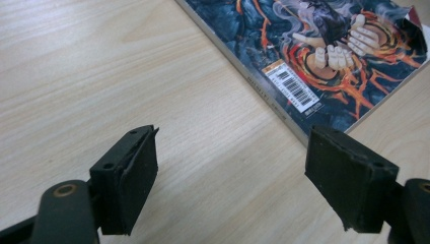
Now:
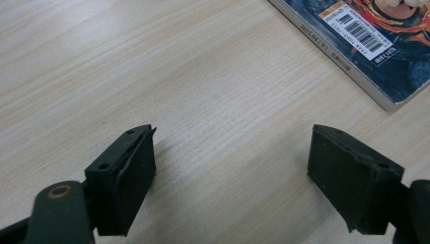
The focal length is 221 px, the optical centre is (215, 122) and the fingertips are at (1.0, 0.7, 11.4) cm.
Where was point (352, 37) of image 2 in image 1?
[288, 91]
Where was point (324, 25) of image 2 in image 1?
[265, 79]
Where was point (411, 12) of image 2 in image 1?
[333, 74]
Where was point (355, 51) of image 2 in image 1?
[290, 104]
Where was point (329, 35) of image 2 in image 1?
[269, 88]
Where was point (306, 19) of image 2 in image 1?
[252, 73]
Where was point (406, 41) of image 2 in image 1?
[329, 98]
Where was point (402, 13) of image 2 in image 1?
[327, 74]
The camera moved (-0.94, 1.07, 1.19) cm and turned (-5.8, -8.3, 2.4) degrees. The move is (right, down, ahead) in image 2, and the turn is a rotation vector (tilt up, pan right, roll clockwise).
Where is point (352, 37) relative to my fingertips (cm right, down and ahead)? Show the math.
Same point in image 1: (288, 91)
Lens distortion: small
Without the rotation = (288, 91) rotated by (5.8, 8.3, -2.4) degrees = (326, 61)
Parallax in x = 326 - 352 = -26 px
Pixels from centre = 326 - 215 = 111 px
Depth = (focal length · move right - pixels from centre · move ahead) / parallax = (221 · (-0.94) - 111 · 1.19) / (-26) = (-207.74 - 132.09) / (-26) = -339.83 / (-26) = 13.1 cm
Right of the camera = (x - centre x) · depth / focal length = (352 - 215) · 13.1 / 221 = 8.1 cm
Down from the camera = (y - centre y) · depth / focal length = (37 - 122) · 13.1 / 221 = -5.0 cm
Offset = (right, down, depth) - fingertips = (8.1, -5.0, 13.1) - (1.0, 0.7, 11.4) = (7.1, -5.7, 1.7) cm
If I closed now, would that point be between the fingertips? no
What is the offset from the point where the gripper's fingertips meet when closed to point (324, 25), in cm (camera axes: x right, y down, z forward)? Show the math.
Same point in image 1: (265, 79)
Lens distortion: small
Without the rotation = (265, 79) rotated by (5.8, 8.3, -2.4) degrees = (299, 50)
Parallax in x = 299 - 324 = -25 px
Pixels from centre = 299 - 215 = 84 px
Depth = (focal length · move right - pixels from centre · move ahead) / parallax = (221 · (-0.94) - 84 · 1.19) / (-25) = (-207.74 - 99.96) / (-25) = -307.7 / (-25) = 12.3 cm
Right of the camera = (x - centre x) · depth / focal length = (324 - 215) · 12.3 / 221 = 6.1 cm
Down from the camera = (y - centre y) · depth / focal length = (25 - 122) · 12.3 / 221 = -5.4 cm
Offset = (right, down, depth) - fingertips = (6.1, -5.4, 12.3) - (1.0, 0.7, 11.4) = (5.1, -6.1, 0.9) cm
If I closed now, would that point be between the fingertips? no
